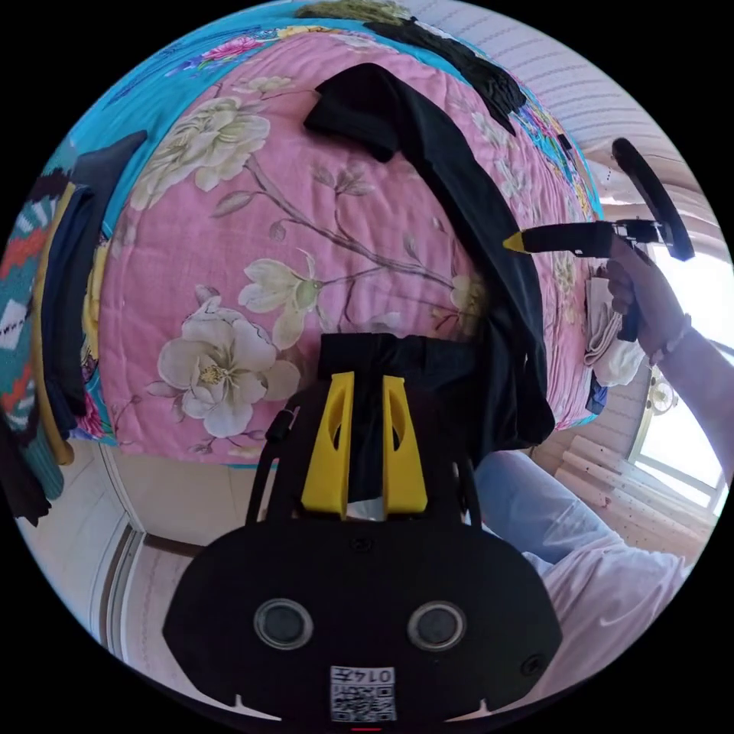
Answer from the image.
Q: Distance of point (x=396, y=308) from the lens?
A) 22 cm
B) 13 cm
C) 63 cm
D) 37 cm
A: A)
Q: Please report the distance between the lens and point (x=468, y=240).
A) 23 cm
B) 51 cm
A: A)
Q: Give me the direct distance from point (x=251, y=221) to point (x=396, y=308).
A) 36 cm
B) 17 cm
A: B)
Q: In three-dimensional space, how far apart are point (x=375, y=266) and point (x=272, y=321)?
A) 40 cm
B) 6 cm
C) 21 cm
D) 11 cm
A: D)
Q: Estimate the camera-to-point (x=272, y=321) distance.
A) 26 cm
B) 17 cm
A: B)
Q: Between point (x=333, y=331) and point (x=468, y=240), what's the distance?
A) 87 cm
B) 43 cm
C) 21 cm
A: C)
